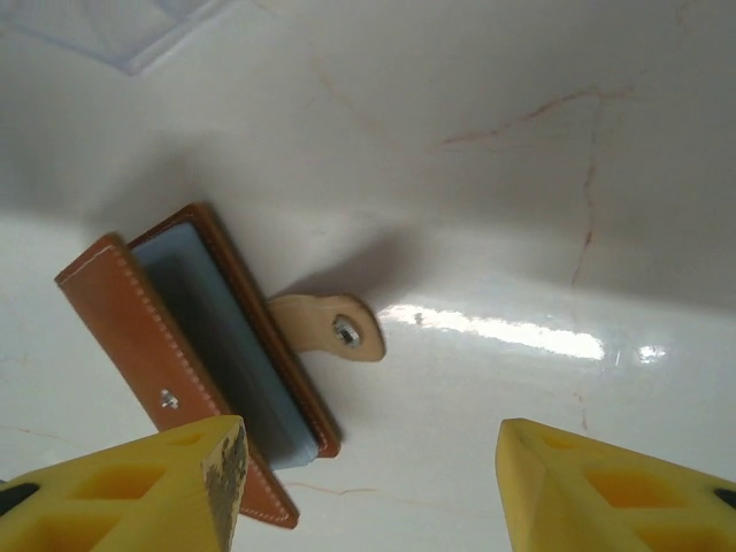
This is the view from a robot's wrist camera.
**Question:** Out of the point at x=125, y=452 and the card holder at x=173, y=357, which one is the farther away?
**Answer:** card holder at x=173, y=357

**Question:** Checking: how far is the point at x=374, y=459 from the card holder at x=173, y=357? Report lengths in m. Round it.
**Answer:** 0.08

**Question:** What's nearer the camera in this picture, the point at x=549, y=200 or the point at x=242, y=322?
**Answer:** point at x=549, y=200

